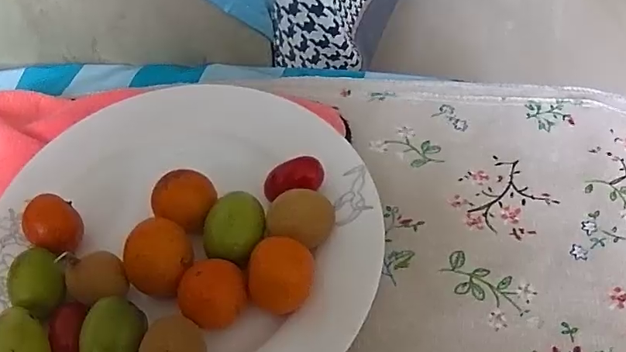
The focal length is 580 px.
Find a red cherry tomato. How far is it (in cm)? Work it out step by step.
Location: (302, 173)
Edges: (264, 184), (322, 169)
Span in the image = √((322 − 264)² + (184 − 169)²) = 60 px
Real span ≈ 2.9 cm
Depth = focal length × real span / span in the image = 580 × 2.9 / 60 = 28.0 cm
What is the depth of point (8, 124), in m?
0.29
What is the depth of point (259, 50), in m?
0.40
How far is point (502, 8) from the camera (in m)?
1.06
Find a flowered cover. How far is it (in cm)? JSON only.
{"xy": [539, 274], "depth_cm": 27.1}
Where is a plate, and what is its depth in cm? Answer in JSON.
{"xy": [233, 134], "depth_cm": 29.6}
